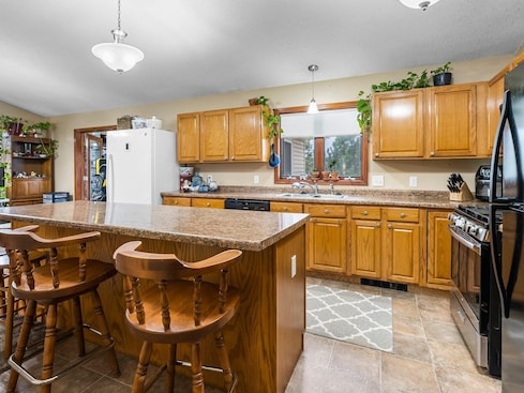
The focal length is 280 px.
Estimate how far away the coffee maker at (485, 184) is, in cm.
277.1
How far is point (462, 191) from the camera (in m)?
2.885
